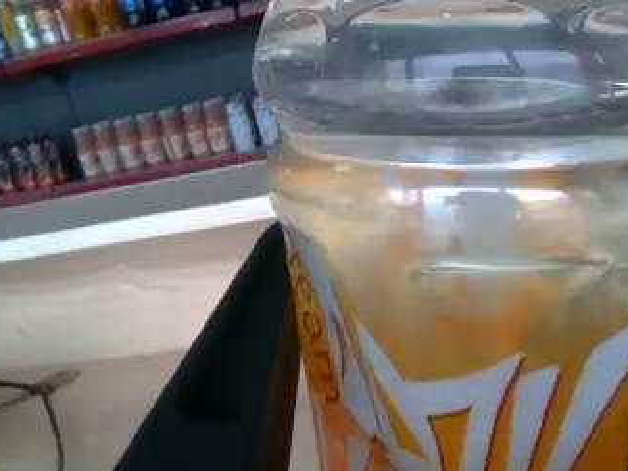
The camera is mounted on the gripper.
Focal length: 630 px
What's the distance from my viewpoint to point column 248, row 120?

Point column 248, row 120 sits about 1920 mm away.

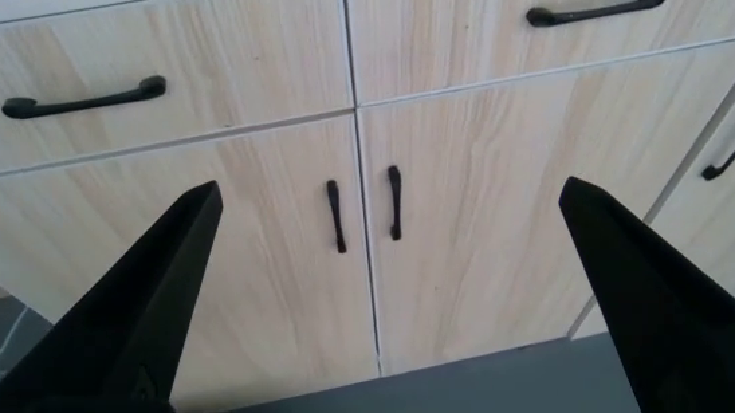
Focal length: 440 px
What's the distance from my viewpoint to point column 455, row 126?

Point column 455, row 126 sits about 447 mm away.

